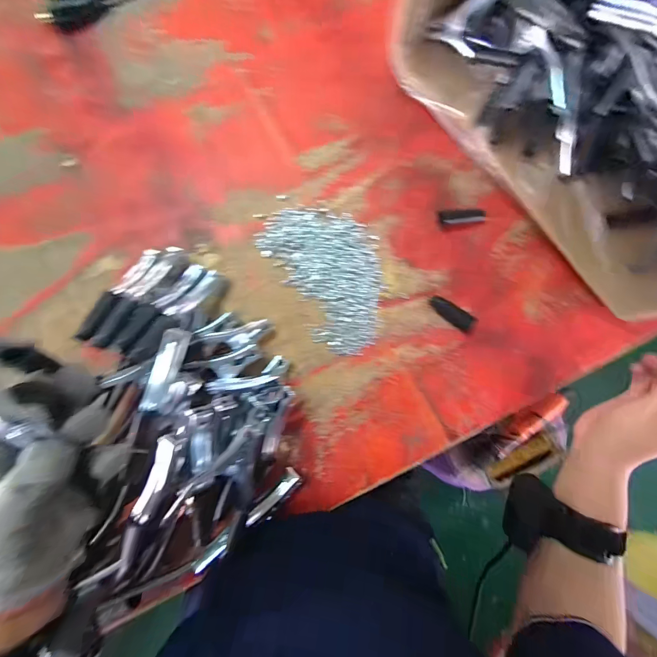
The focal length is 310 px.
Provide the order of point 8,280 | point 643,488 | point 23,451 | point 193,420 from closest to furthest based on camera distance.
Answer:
point 23,451, point 193,420, point 8,280, point 643,488

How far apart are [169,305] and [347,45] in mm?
432

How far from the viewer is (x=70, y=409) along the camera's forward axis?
0.730 feet

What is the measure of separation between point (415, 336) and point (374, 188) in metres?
0.21

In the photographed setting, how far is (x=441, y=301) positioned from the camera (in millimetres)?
423

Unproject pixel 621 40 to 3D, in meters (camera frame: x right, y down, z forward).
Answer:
(0.324, -0.318, 0.347)

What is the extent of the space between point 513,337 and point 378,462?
0.24 meters

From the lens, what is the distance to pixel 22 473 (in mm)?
201

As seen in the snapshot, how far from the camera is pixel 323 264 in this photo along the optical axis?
416 millimetres

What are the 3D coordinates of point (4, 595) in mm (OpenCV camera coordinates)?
(-218, 179, 211)

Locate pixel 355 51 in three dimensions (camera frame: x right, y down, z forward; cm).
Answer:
(3.8, -38.6, 43.8)

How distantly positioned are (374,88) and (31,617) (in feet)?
2.13

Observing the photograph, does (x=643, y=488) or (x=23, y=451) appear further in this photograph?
(x=643, y=488)

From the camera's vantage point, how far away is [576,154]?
40.6cm

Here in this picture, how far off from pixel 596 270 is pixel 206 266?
0.52 m

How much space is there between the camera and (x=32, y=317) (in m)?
0.39

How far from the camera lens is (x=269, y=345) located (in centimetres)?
41.9

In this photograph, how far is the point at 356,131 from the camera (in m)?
0.44

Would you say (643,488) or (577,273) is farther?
(643,488)

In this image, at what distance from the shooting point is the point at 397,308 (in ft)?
1.38

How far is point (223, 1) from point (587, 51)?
0.49 metres

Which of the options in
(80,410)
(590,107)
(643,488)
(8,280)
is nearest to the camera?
(80,410)

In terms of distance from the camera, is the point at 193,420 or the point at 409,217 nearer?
the point at 193,420
